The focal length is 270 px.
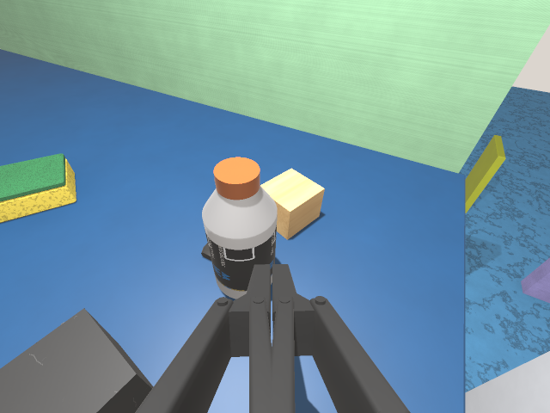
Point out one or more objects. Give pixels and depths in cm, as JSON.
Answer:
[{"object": "sponge", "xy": [35, 186], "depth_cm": 29.0}, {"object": "block", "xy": [73, 373], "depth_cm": 14.1}, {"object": "bottle", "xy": [239, 224], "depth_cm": 17.8}]

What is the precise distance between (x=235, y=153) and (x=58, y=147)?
0.878 feet

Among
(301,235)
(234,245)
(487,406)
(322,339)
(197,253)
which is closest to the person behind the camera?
(322,339)

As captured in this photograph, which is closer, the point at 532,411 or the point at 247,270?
the point at 247,270

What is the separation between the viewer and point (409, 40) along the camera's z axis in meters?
0.392

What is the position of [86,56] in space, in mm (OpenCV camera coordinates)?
(-526, -418, 747)

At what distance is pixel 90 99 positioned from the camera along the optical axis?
0.537 m

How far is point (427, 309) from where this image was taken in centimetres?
23.5

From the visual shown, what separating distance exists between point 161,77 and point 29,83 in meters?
0.272

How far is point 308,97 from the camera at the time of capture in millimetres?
516

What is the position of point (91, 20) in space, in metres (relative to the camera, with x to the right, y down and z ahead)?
(-0.451, -0.457, 0.658)

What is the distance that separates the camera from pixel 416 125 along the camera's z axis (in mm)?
456

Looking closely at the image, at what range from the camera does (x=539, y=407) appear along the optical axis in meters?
0.492

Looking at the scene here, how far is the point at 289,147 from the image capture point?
16.77 inches

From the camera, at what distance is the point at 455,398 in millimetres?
187

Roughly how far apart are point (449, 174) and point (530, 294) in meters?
1.318

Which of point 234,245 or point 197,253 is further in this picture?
point 197,253

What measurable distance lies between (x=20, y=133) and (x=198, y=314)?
453mm
